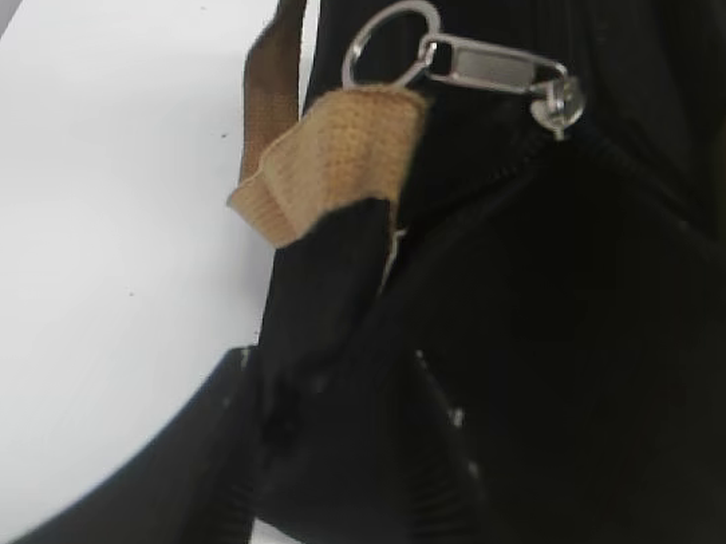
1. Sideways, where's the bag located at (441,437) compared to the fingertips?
14 millimeters right
